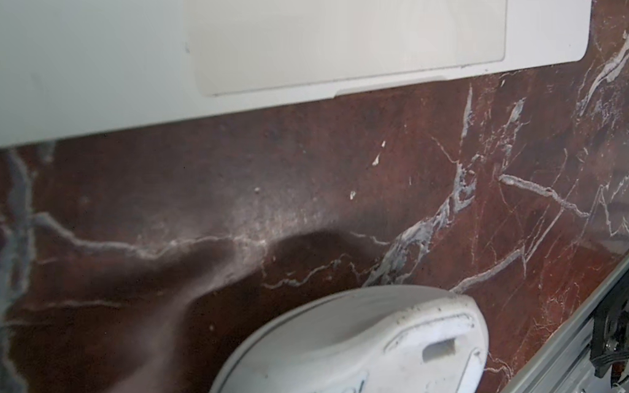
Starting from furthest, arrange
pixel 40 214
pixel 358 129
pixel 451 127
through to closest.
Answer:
pixel 451 127 → pixel 358 129 → pixel 40 214

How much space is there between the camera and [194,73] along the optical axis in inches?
3.83

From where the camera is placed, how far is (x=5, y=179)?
8.8 centimetres

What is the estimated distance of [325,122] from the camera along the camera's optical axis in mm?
134

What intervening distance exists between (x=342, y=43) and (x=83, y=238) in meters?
0.083

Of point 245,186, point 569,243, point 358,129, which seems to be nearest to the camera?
point 245,186

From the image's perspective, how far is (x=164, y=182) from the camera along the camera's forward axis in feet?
0.351

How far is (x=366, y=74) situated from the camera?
128 mm

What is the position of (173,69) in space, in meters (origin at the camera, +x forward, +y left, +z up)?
(0.095, 0.032, 0.027)

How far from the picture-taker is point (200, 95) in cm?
9.9

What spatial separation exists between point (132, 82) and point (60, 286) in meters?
0.047

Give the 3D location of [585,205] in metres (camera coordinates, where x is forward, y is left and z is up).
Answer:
(0.292, -0.199, -0.006)

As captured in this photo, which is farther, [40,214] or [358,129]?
[358,129]

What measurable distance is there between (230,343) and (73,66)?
0.275 feet

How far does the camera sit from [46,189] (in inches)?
3.64

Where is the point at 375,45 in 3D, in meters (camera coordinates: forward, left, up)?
(0.128, -0.019, 0.045)

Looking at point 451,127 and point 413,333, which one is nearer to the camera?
point 413,333

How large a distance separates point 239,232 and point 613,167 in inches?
12.80

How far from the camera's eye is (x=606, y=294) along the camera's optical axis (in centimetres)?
36.5

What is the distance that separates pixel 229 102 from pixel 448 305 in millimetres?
91

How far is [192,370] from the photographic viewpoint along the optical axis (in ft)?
0.406

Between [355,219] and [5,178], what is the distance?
0.101m

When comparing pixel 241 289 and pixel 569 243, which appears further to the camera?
pixel 569 243
